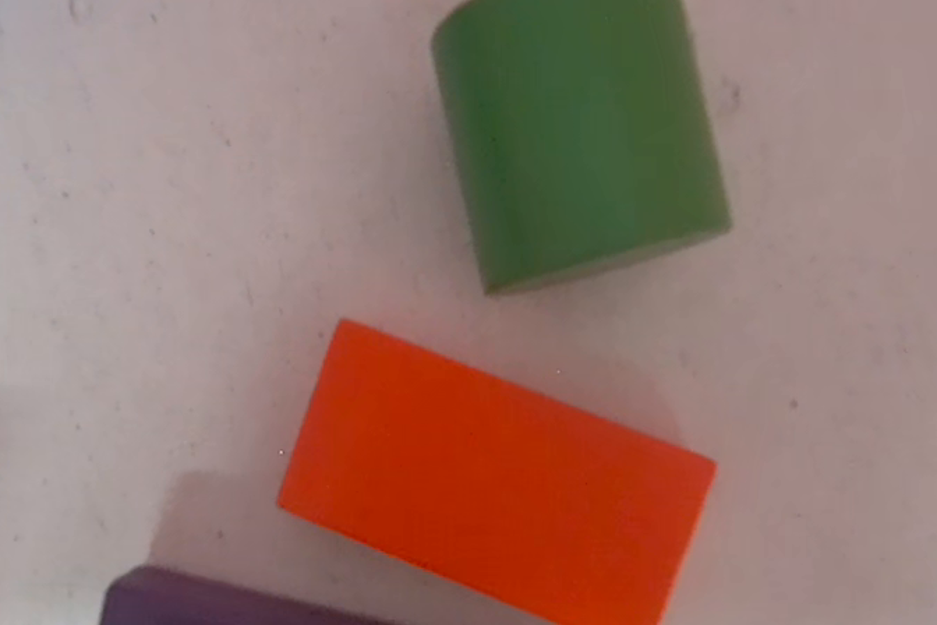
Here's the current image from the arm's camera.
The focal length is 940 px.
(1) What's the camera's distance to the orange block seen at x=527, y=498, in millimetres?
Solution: Roughly 120 mm.
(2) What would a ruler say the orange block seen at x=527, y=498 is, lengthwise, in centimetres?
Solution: Roughly 5.1 cm.
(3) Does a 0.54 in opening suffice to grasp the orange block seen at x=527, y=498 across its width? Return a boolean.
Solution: False
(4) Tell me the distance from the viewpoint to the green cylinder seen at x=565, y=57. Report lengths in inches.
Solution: The green cylinder seen at x=565, y=57 sits about 4.1 in away.
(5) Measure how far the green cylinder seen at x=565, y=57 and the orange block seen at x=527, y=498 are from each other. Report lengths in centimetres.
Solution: It's about 5.0 cm.
